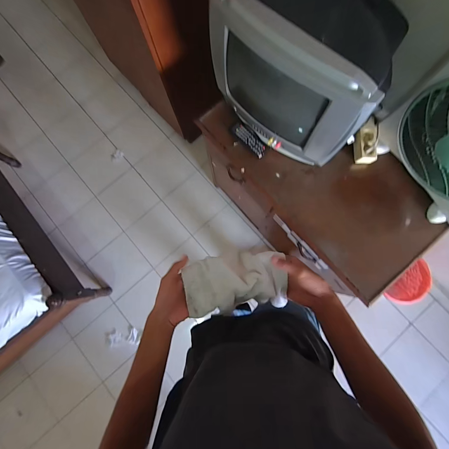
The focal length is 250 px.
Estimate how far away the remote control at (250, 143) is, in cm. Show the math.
Edges: (233, 125), (264, 153)
Physical size parallel to the image plane ≈ 14.3 cm
Size in pixels = √((264 − 233)² + (153 − 125)²) = 42 px
Depth = focal length × physical size ÷ size in pixels = 250 × 14.3 ÷ 42 = 85.1 cm
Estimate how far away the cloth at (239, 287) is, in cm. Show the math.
Edges: (184, 290), (286, 272)
Physical size parallel to the image plane ≈ 21.2 cm
Size in pixels = √((286 − 184)² + (290 − 272)²) = 104 px
Depth = focal length × physical size ÷ size in pixels = 250 × 21.2 ÷ 104 = 51.0 cm
